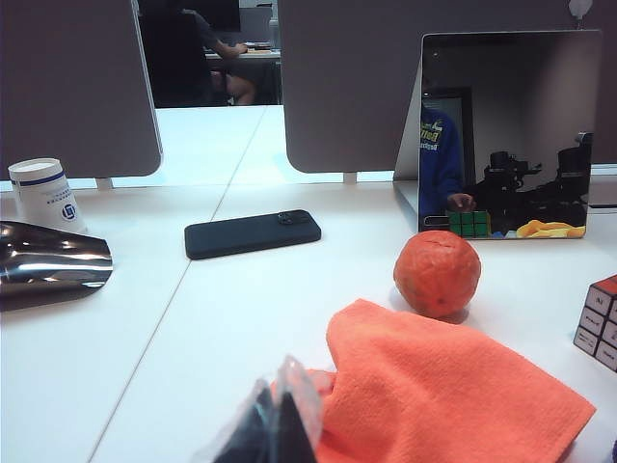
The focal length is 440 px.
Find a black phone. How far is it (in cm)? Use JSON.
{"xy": [253, 233], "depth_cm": 53.2}
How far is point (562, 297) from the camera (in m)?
0.41
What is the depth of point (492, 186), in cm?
51.4
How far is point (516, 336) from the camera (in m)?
0.36
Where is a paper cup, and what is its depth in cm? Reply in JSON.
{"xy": [45, 197], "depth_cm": 51.1}
